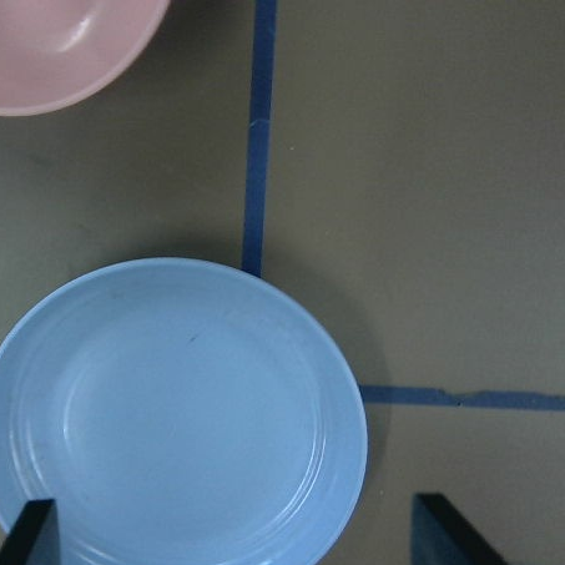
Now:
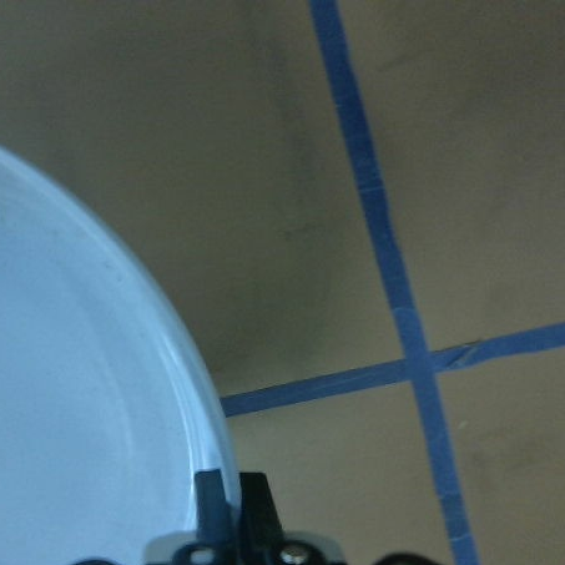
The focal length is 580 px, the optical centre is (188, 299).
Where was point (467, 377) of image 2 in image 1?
out of view
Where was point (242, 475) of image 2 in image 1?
on the gripper
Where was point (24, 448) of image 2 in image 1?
out of view
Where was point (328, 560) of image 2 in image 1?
on the gripper
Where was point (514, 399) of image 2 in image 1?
out of view
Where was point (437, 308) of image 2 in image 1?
out of view
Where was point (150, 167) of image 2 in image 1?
out of view
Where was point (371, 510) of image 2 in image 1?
out of view
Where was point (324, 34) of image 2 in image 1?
out of view
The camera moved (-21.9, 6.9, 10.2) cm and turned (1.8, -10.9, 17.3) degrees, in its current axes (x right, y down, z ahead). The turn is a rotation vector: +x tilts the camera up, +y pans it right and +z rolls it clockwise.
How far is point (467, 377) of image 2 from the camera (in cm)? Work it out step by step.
In image 1: out of view, so can't triangulate
Depth by eye: about 24.2 cm
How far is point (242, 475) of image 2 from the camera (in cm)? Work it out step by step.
In image 1: it moves with the camera, so can't triangulate
Depth by eye: about 15.4 cm
